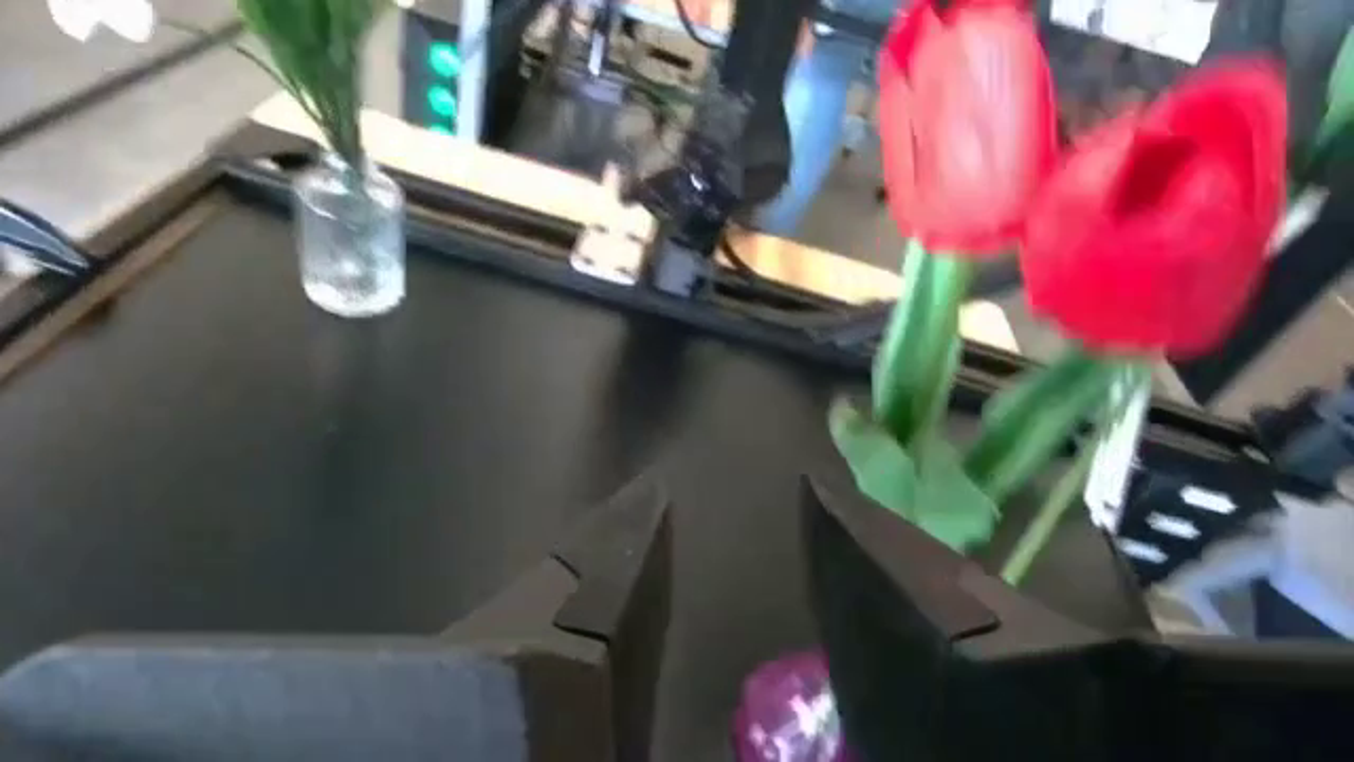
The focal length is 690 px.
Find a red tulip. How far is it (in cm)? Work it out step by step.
Position in the image: (965, 83)
Edge pixels: (881, 127), (1054, 127)
Size in the image = 1054 - 881 = 173 px
Actual size ≈ 3.2 cm
Distance = focal length * actual size / size in the image = 690 * 3.2 / 173 = 12.8 cm
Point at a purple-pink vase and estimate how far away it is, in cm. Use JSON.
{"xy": [788, 727], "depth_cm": 30.3}
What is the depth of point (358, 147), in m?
0.42
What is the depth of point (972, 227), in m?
0.13
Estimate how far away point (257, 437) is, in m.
0.39
